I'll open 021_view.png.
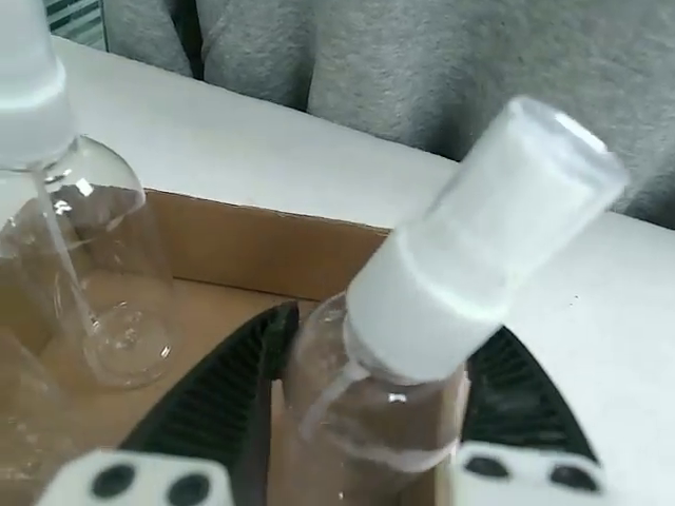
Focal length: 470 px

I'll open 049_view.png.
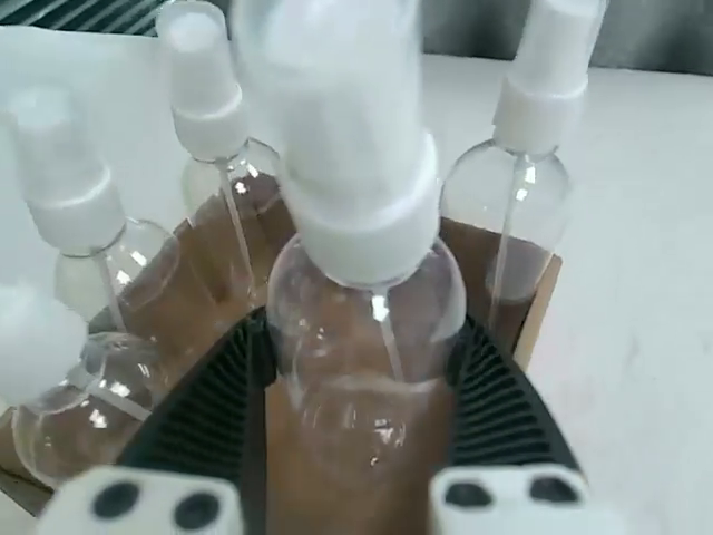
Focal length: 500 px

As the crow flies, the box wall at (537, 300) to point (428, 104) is 23.7 cm.
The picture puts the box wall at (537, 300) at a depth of 18.9 cm.
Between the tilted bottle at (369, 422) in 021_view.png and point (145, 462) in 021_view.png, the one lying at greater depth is the tilted bottle at (369, 422) in 021_view.png.
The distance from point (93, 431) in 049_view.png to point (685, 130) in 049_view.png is 36.6 cm.
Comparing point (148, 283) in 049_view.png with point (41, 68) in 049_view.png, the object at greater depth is point (41, 68) in 049_view.png.
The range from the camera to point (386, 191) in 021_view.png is 33.6 cm.
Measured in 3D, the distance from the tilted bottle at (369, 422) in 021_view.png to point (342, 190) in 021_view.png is 23.9 cm.
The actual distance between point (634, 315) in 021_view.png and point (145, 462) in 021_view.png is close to 29.9 cm.
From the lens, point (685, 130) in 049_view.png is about 32.8 cm away.
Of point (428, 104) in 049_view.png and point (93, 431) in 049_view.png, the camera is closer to point (93, 431) in 049_view.png.
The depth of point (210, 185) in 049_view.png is 18.6 cm.
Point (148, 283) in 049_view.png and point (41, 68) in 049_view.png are 43.0 cm apart.
